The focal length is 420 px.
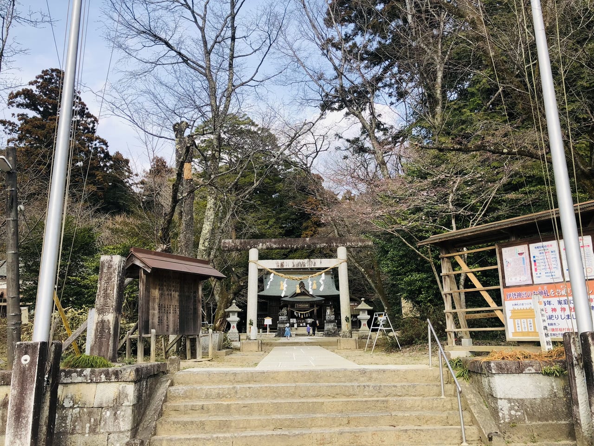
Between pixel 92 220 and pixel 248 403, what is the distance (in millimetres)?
18670

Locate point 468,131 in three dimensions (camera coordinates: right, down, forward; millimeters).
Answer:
(4742, -2528, 11555)

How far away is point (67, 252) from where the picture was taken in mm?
16375

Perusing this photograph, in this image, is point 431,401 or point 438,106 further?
point 438,106

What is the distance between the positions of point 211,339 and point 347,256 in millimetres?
8731

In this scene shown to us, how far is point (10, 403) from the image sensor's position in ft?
13.9

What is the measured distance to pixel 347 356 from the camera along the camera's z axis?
11.3m

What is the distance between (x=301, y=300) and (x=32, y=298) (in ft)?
56.3

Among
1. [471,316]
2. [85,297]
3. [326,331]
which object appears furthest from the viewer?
[326,331]

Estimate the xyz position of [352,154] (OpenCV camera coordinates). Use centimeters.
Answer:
(272, -335, 2034)

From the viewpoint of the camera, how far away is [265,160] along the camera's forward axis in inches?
600

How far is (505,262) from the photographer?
7.02 metres

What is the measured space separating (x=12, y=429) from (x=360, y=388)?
160 inches

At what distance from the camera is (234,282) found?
24.2 m

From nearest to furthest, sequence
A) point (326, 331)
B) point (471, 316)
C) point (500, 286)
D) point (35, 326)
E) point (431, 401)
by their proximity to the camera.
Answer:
point (35, 326) < point (431, 401) < point (500, 286) < point (471, 316) < point (326, 331)

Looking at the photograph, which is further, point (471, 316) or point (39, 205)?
point (39, 205)

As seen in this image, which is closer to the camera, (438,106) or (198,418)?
(198,418)

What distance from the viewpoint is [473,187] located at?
11.9 m

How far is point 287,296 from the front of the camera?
30.2 meters

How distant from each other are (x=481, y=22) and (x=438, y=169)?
5.79 meters

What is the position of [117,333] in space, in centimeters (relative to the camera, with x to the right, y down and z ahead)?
(-255, 157, 594)

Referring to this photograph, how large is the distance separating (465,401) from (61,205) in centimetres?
560

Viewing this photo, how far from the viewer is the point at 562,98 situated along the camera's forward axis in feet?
37.4
